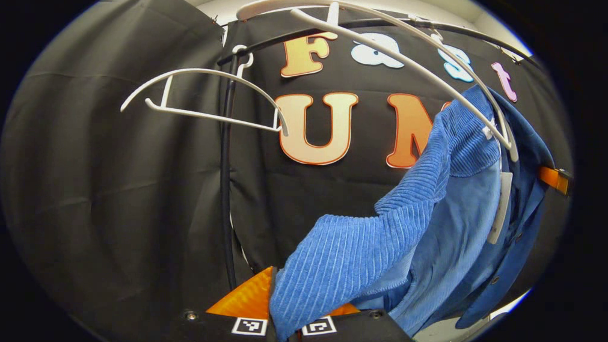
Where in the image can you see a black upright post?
[227, 184]

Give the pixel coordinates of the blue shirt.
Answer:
(381, 244)

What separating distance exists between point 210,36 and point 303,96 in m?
0.73

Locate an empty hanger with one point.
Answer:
[200, 100]

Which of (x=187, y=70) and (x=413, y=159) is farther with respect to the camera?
(x=413, y=159)

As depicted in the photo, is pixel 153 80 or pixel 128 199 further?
pixel 128 199

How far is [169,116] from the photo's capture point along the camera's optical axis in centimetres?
54.9

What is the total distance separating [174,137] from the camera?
574 mm

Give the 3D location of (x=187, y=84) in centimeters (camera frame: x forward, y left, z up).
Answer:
(63.2, 48.1, 42.8)

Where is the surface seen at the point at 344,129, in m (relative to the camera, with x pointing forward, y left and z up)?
(0.706, -0.155, 0.178)

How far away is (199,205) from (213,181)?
14.4 centimetres

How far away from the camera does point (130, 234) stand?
357 mm

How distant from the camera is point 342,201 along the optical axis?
28.38 inches

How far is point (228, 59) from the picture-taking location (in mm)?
337

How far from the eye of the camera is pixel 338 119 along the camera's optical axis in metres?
0.71

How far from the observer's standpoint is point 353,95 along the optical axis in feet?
2.23

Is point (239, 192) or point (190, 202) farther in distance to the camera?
point (239, 192)

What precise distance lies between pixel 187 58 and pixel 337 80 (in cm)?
67.5

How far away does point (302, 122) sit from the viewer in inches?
29.57

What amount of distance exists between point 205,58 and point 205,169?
25.80 inches
